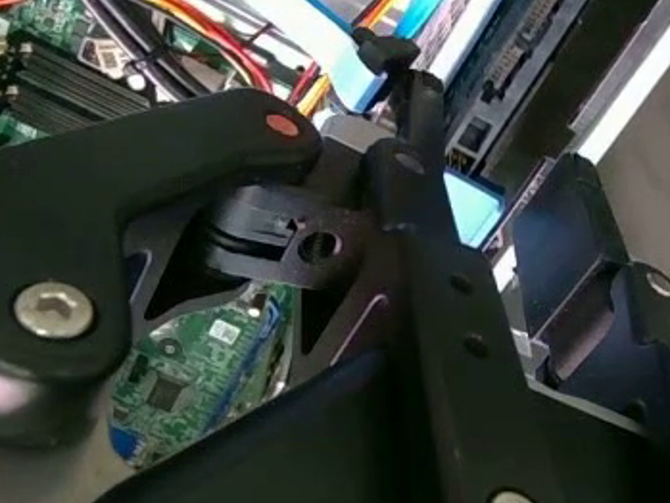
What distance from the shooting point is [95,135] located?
0.305ft

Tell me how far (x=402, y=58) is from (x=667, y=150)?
0.143 meters

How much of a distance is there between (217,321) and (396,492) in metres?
0.319

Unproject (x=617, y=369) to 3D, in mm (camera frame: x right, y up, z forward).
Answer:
(41, -17, 107)

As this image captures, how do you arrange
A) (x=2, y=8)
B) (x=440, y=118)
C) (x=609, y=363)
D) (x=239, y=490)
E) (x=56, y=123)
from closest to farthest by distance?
(x=239, y=490) < (x=609, y=363) < (x=440, y=118) < (x=2, y=8) < (x=56, y=123)

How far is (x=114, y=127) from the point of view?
96mm

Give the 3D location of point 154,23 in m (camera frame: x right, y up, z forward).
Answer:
(-0.058, 0.074, 0.250)

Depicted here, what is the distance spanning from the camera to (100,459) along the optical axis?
0.072m

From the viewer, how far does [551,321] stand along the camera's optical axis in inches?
5.14

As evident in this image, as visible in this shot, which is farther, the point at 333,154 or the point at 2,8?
the point at 2,8

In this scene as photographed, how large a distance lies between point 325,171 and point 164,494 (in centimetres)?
6.1

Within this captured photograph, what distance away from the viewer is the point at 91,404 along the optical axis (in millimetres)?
70

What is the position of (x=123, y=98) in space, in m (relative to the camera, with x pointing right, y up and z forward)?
(-0.086, 0.063, 0.321)

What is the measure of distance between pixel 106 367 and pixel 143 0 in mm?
174

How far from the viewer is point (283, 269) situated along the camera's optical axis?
114 mm

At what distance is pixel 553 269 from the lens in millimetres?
138

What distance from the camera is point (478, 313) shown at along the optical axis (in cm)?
8.8

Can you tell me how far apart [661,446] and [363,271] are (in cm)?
4.3

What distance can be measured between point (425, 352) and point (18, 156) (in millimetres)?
48

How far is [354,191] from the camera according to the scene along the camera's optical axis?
11.4cm

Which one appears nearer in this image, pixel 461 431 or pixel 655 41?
pixel 461 431

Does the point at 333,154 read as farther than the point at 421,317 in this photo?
Yes

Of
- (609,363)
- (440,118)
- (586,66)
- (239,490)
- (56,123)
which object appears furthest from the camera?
(56,123)
